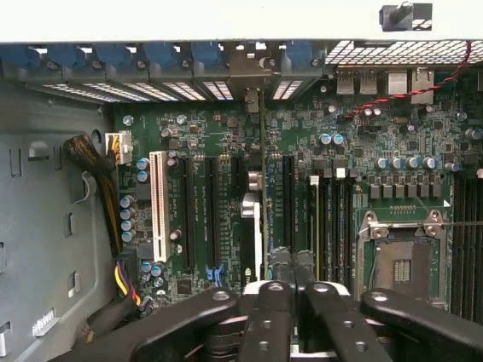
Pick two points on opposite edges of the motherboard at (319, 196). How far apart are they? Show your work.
Physical size: about 27.1 cm
Edge pixels: (121, 206), (453, 190)
Size in pixels = sqrt((453 - 121)^2 + (206 - 190)^2) = 332 px
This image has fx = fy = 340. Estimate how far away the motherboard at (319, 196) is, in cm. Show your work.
Distance from the camera = focal length * physical size / size in pixels = 340 * 27.1 / 332 = 27.8 cm
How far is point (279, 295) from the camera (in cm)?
10.4
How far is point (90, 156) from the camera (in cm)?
19.8
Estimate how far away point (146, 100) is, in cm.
25.4
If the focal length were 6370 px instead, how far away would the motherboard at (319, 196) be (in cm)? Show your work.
Distance from the camera = focal length * physical size / size in pixels = 6370 * 27.1 / 332 = 520.0 cm
